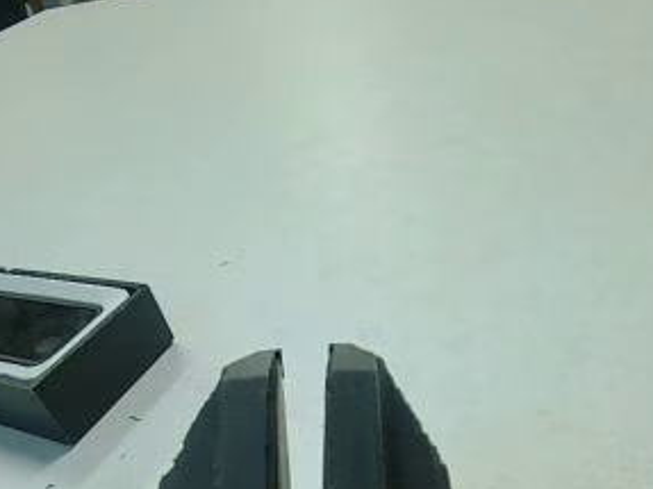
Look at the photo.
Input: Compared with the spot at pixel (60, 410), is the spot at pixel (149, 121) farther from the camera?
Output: yep
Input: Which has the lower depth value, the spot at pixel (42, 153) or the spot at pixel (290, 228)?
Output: the spot at pixel (290, 228)
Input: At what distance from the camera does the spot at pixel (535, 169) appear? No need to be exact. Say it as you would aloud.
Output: twenty-five centimetres
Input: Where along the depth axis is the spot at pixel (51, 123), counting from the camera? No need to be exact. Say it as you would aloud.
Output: forty-eight centimetres
